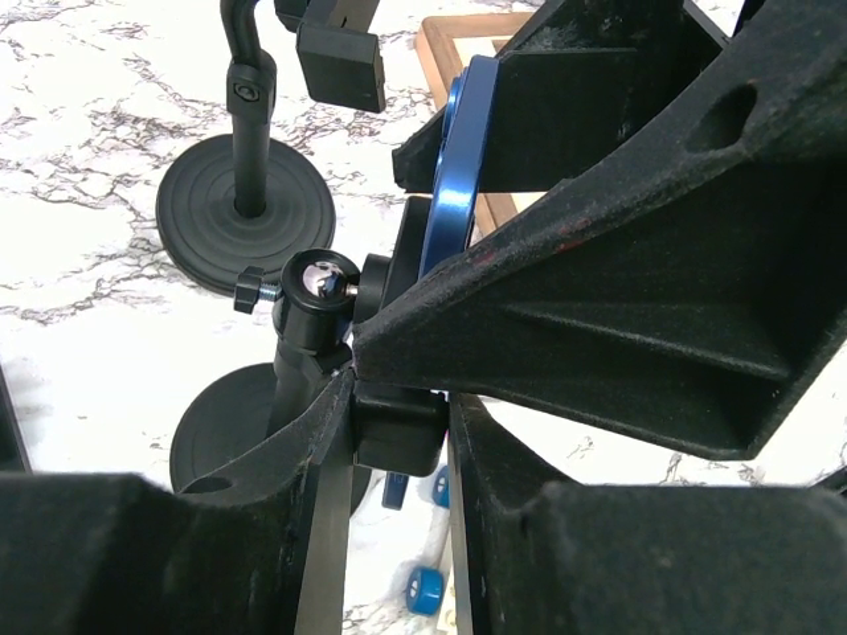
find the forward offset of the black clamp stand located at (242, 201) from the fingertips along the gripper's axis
17.5 cm
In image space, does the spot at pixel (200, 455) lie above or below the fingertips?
below
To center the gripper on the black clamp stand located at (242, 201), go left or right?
left
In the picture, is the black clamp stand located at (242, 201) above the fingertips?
yes
